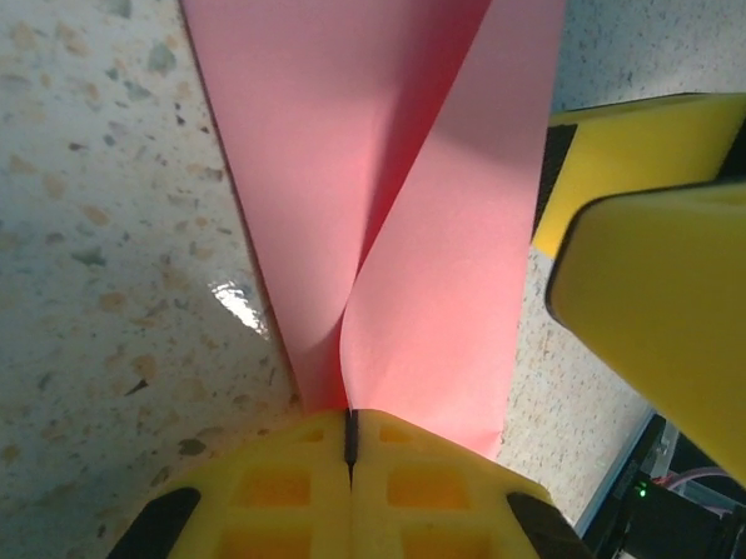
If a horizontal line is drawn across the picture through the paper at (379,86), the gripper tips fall below it.
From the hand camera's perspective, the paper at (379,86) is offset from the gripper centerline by 6 centimeters up.
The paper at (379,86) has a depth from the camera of 8 centimeters.
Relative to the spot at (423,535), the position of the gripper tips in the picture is higher.
